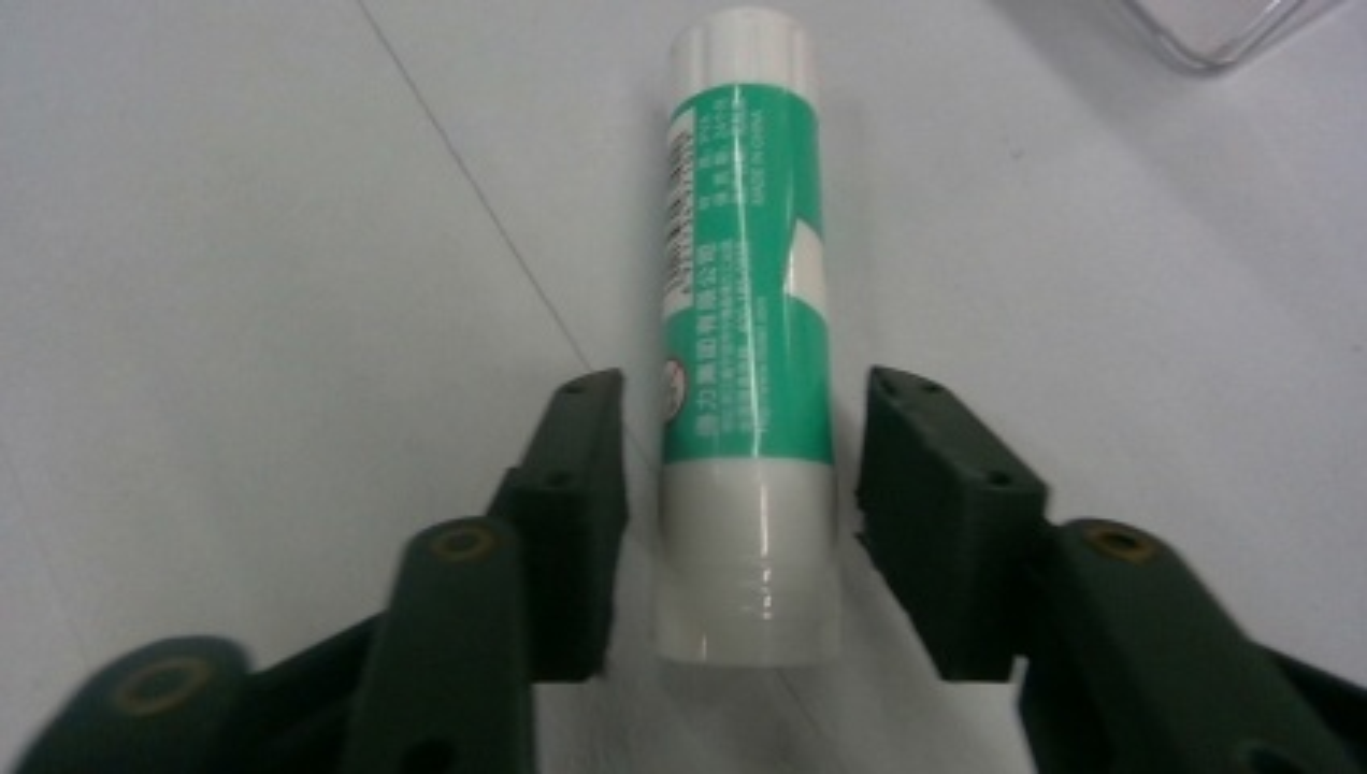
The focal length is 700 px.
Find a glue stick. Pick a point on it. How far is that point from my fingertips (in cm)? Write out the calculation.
Where the fingertips would meet: at (737, 427), depth ~ 11.2 cm
Glue stick: at (746, 578), depth ~ 8.9 cm
Forward = object depth - fingertip depth = 8.9 - 11.2 = -2.3 cm
Right of the fingertips ~ -0.1 cm
Down from the fingertips ~ 1.8 cm
Total distance = sqrt(forward**2 + right**2 + down**2) = sqrt((-2.3)**2 + (-0.1)**2 + 1.8**2) = 2.9 cm
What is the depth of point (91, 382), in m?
0.12
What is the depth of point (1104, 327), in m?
0.12
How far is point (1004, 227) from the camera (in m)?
0.13
